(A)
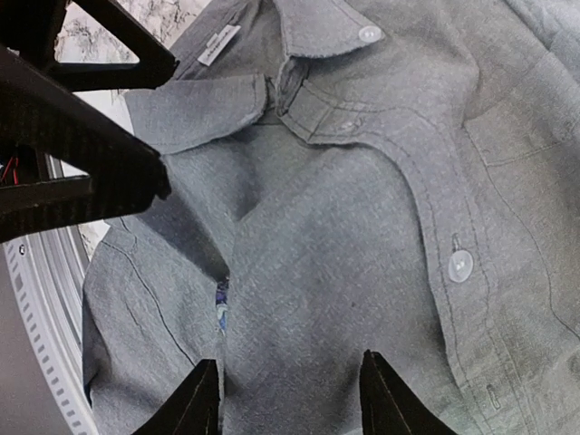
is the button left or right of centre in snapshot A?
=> right
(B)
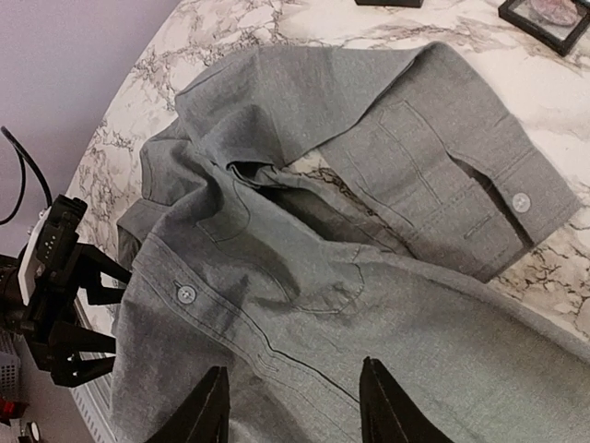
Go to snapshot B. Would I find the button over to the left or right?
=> right
